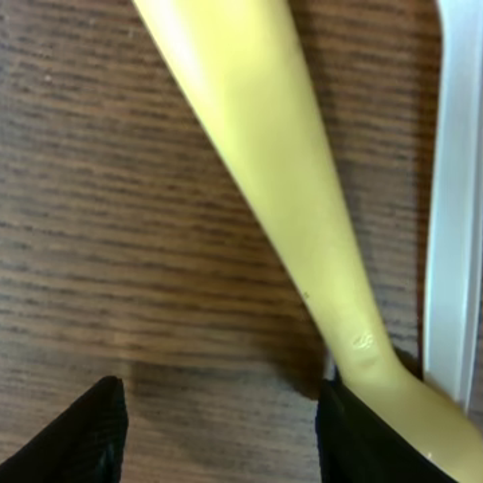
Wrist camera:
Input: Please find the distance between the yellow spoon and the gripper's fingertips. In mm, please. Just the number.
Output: 72
